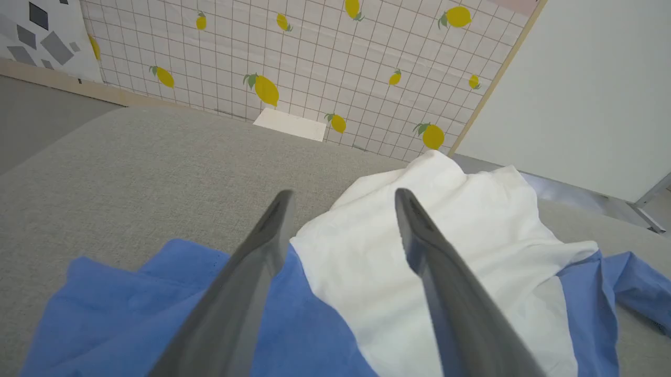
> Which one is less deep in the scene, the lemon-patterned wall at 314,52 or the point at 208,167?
It's the point at 208,167.
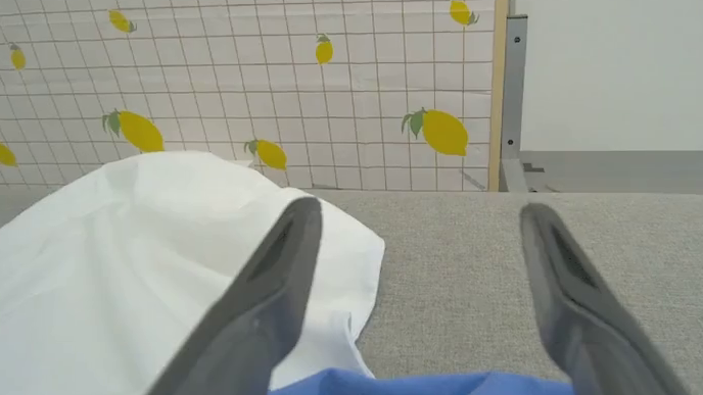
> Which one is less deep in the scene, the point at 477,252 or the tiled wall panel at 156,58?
It's the point at 477,252.
